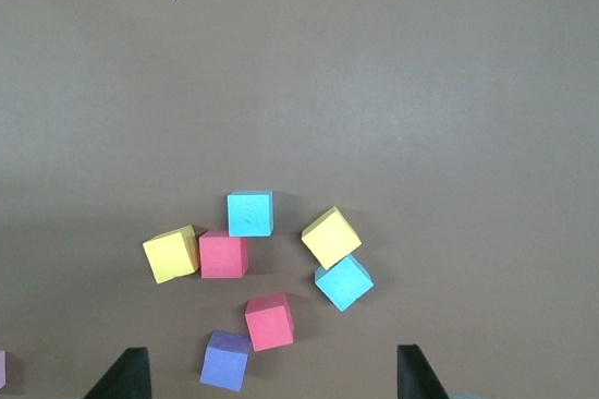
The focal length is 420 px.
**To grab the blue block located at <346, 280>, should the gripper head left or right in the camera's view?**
right

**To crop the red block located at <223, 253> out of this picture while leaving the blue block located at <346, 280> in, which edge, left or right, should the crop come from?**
left

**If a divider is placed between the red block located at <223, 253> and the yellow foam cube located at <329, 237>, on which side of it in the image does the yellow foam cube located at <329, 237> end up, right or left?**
right

